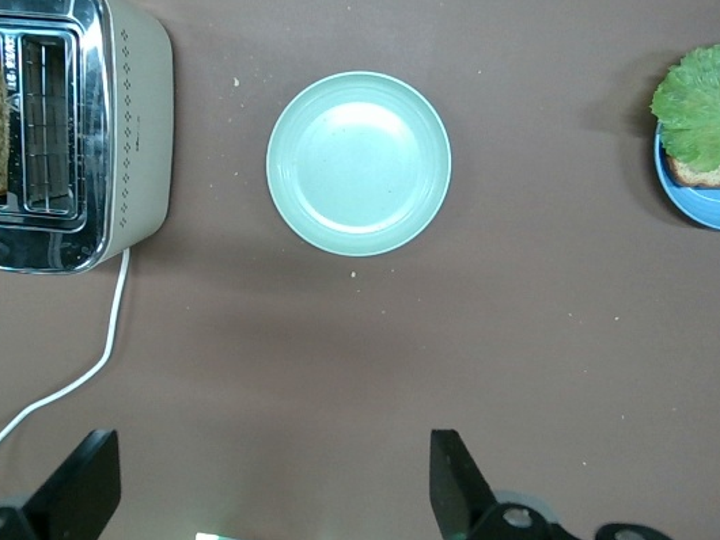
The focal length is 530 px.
- Is the toaster seen at 137,114 positioned less than 90 cm from the arm's fingertips? Answer yes or no.
- yes
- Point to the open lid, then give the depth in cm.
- not in frame
